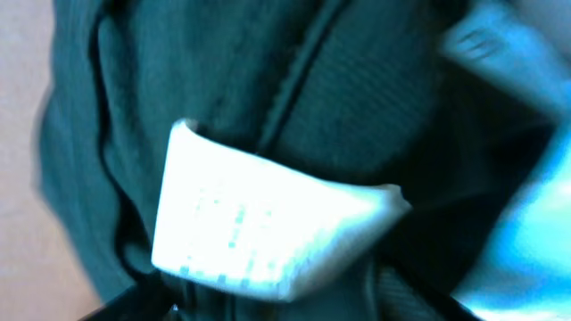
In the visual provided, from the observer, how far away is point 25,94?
312mm

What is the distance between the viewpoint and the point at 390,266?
3.11 inches

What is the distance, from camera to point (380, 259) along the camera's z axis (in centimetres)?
8.5

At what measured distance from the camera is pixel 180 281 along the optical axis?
79mm
